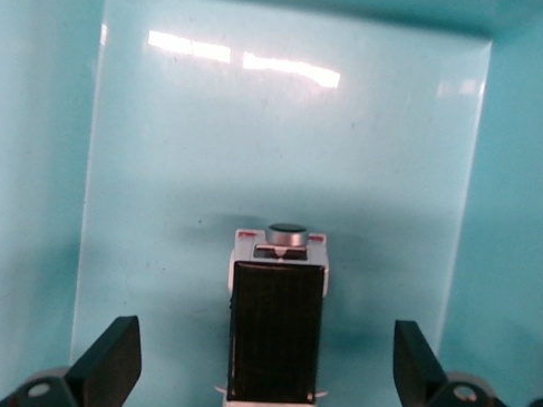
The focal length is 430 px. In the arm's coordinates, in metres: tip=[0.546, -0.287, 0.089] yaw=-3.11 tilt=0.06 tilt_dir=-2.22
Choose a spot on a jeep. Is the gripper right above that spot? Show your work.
Jeep: at (275, 332)
Spot straight below the gripper: (272, 297)
Gap right in the picture ≈ 0.001 m
Gap up in the picture ≈ -0.017 m
Picture right, in the arm's axes = (cos(yaw), sin(yaw)) = (cos(-3.11), sin(-3.11)) = (-1.000, -0.032)
Picture up, in the arm's axes = (-sin(yaw), cos(yaw)) = (0.032, -1.000)
Move = gap right * picture right + gap up * picture up = 0.001 * (-1.000, -0.032) + (-0.017) * (0.032, -1.000) = (-0.002, 0.017) m
Goal = tip + move = (0.546, -0.287) + (-0.002, 0.017) = (0.544, -0.270) m
Distance to move = sqrt((-0.002)^2 + 0.017^2) = 0.017 m
Lined up (within 0.02 m)? 0.017 < 0.02, so yes
